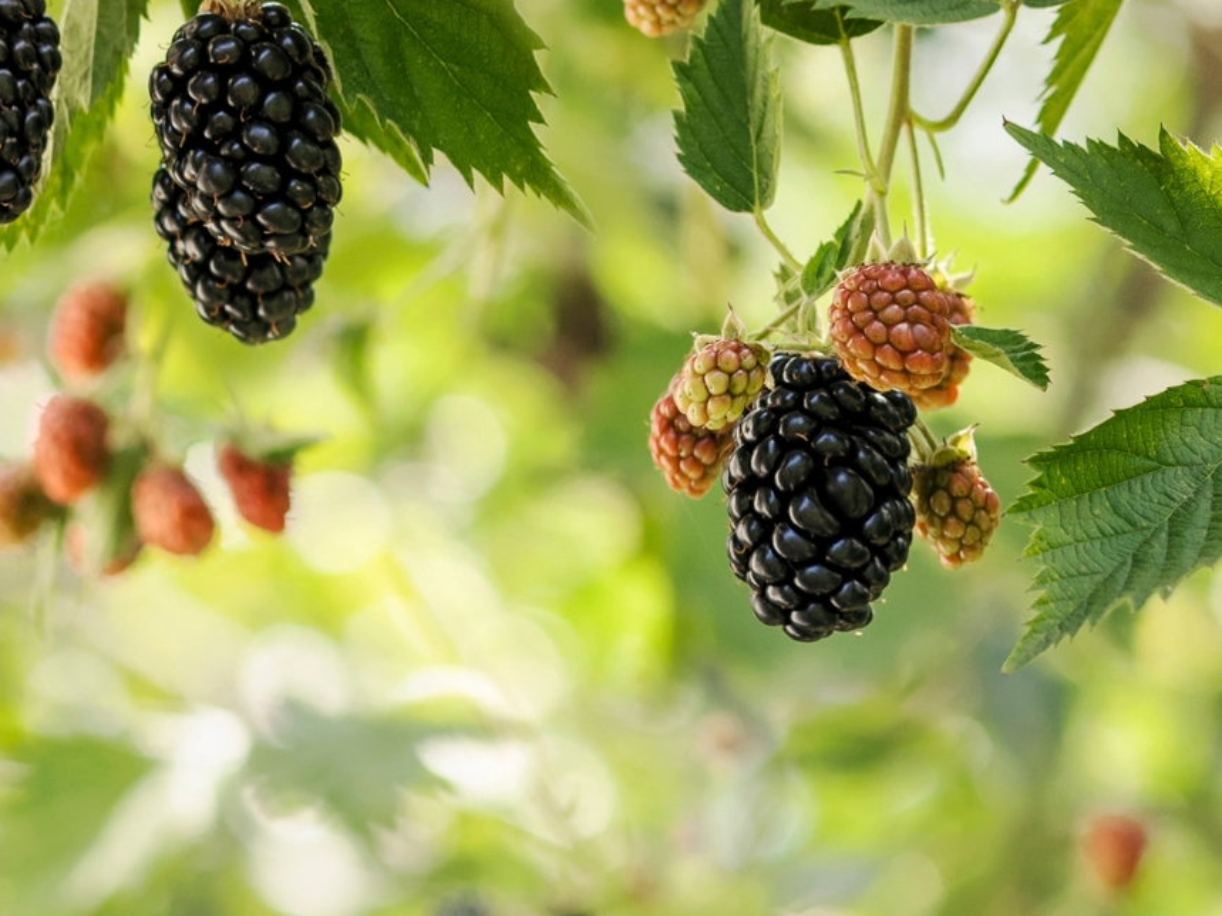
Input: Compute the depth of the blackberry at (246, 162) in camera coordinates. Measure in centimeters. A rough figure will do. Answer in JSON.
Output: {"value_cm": 22}
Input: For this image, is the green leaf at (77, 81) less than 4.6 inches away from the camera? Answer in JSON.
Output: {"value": false}
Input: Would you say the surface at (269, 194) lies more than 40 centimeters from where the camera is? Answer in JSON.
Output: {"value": false}
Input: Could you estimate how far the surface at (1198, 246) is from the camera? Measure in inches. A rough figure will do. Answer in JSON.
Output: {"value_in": 9}
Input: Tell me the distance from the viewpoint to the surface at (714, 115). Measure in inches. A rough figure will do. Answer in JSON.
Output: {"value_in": 9}
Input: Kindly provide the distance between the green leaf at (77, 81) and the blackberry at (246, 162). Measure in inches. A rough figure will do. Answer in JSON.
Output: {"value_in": 1}
